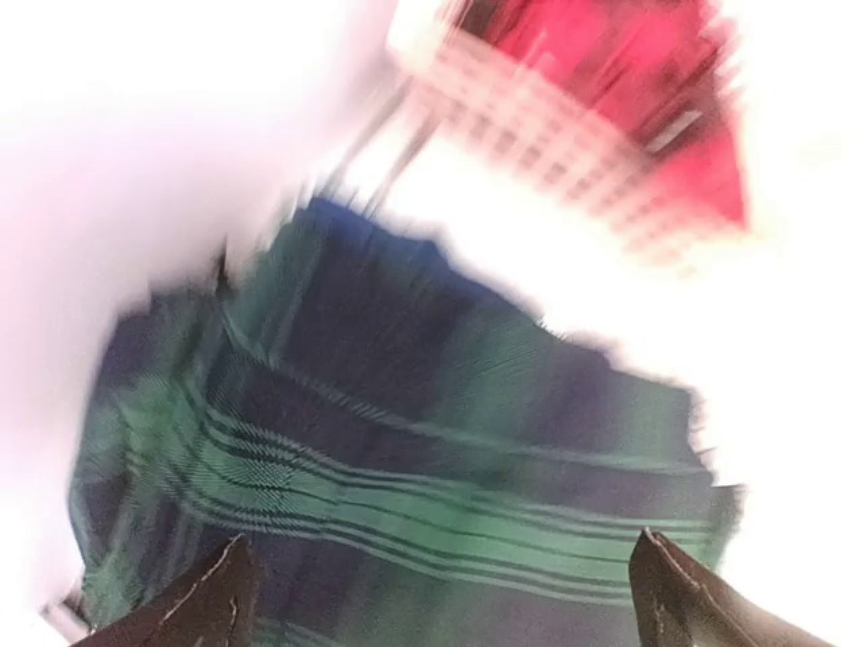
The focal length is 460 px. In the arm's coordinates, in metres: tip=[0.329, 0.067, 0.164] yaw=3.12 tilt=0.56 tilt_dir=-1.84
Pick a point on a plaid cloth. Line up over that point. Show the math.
Plaid cloth: pixel (429, 533)
Going straight down, the gripper lands at: (411, 480)
Offset right in the picture ≈ 0.007 m
Offset up in the picture ≈ -0.022 m
Picture right, in the arm's axes = (cos(yaw), sin(yaw)) = (cos(3.12), sin(3.12)) = (-1.000, 0.022)
Picture up, in the arm's axes = (-sin(yaw), cos(yaw)) = (-0.022, -1.000)
Move = offset right × picture right + offset up × picture up = 0.007 × (-1.000, 0.022) + (-0.022) × (-0.022, -1.000) = (-0.007, 0.022) m
New position = tip + move = (0.329, 0.067) + (-0.007, 0.022) = (0.322, 0.089) m
Distance to move = √((-0.007)² + 0.022²) = 0.023 m
Lined up before moving (within 0.02 m)? 0.023 ≥ 0.02, so no
